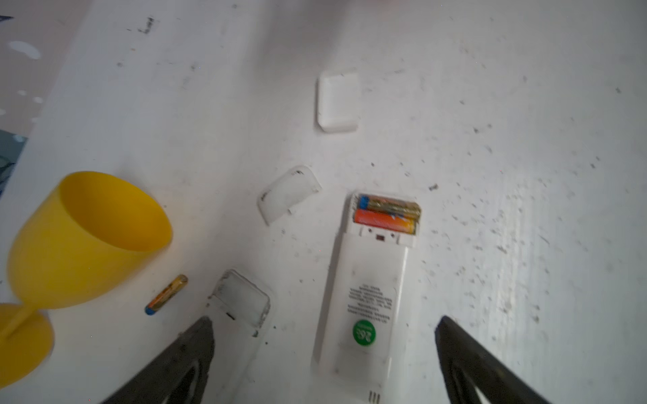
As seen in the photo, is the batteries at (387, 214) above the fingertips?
yes
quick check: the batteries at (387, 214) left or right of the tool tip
right
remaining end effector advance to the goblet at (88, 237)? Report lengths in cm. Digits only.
6.6
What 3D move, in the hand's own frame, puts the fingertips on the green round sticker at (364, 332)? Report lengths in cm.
2.9 right; 5.4 down; 3.5 forward
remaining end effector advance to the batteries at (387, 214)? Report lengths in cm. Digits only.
8.2
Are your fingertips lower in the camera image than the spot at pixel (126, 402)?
no
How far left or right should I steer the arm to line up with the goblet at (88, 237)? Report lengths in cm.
15.6 left
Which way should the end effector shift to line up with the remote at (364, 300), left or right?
right
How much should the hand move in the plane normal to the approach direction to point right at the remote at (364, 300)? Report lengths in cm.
3.0 right; 4.0 down
